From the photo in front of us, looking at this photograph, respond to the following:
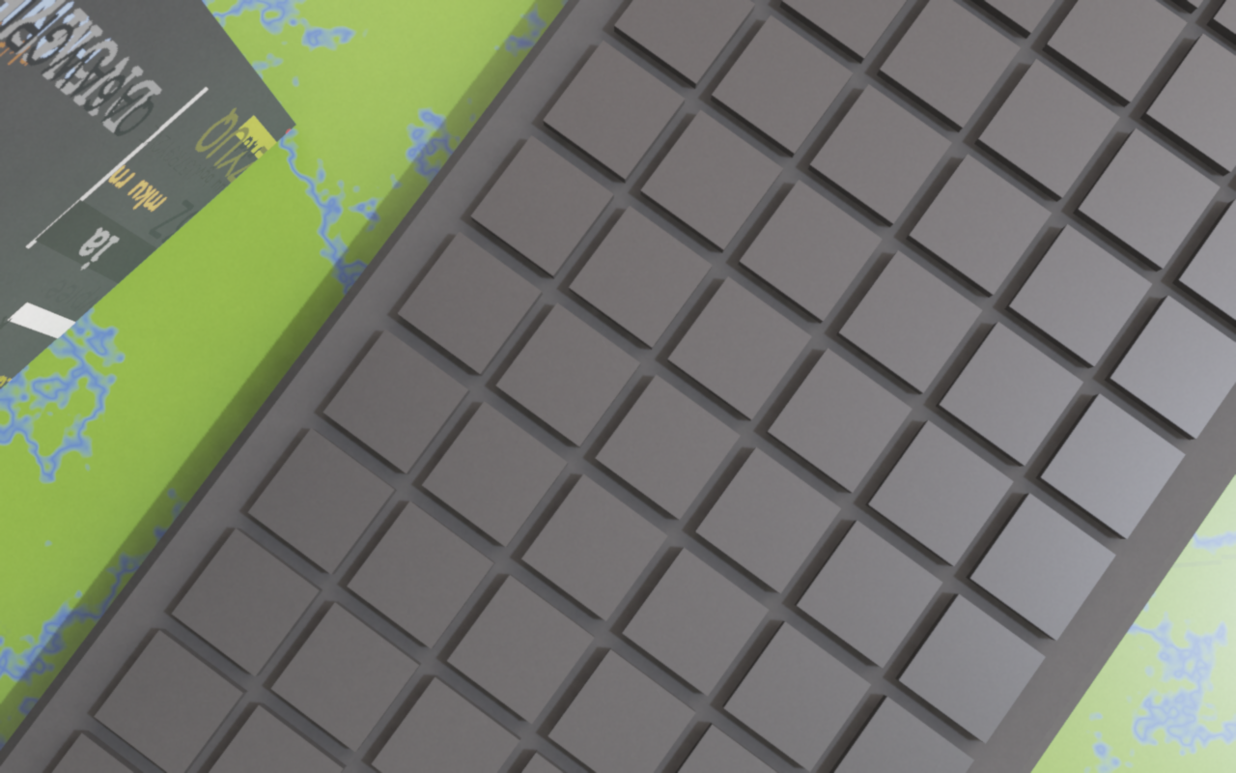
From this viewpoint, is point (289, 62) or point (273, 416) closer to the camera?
point (273, 416)

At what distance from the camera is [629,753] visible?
0.744 feet

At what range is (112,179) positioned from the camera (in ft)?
0.711

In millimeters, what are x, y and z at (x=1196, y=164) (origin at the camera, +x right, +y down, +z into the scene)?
(92, -35, 239)

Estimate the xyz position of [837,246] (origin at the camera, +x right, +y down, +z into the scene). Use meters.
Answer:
(0.034, -0.022, 0.235)

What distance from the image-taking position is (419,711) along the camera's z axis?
227 millimetres

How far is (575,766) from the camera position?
0.229 meters

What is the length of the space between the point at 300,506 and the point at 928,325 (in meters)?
0.101

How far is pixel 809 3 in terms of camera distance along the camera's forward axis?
0.783ft

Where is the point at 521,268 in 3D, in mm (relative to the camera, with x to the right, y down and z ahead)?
(-15, -19, 237)

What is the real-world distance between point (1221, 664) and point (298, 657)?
14.8cm

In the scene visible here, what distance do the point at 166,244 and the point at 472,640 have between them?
0.085 metres

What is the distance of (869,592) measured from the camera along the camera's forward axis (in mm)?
229

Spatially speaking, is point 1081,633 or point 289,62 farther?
point 289,62

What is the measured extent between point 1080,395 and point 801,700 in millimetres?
64

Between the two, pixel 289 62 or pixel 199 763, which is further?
pixel 289 62

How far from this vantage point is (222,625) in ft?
0.750

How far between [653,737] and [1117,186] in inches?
4.40

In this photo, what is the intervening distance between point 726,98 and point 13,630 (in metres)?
0.144

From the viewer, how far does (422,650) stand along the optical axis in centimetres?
23.1

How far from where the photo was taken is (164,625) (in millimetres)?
231
